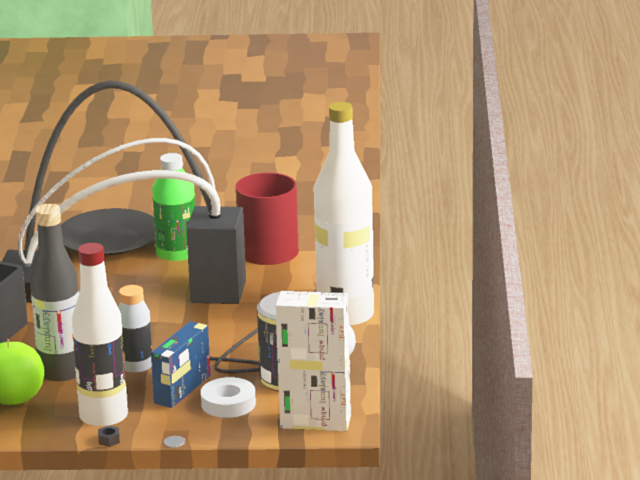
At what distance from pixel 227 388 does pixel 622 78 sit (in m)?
3.15

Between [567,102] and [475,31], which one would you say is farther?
[567,102]

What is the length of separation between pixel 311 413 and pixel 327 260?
28.7 centimetres

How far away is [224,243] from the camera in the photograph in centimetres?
311.1

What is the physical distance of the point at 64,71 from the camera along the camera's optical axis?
3934mm

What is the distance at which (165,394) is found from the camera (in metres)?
2.90

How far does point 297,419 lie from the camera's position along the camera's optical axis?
9.329ft

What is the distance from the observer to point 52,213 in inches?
113.65

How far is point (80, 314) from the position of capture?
281.3 cm

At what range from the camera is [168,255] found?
10.743 ft

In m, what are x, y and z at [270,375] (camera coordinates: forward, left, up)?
(2.925, 0.063, -0.171)

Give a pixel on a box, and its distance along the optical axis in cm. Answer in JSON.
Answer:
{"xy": [180, 364], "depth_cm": 290.0}

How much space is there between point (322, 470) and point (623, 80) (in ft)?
6.53

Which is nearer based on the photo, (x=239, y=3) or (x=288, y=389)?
(x=288, y=389)

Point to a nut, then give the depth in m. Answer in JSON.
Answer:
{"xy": [108, 436], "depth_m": 2.820}

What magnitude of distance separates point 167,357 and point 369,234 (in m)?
0.35

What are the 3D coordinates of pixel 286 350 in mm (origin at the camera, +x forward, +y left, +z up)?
(2802, 41, -134)

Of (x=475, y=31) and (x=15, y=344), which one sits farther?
(x=475, y=31)

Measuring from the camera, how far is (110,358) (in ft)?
9.29
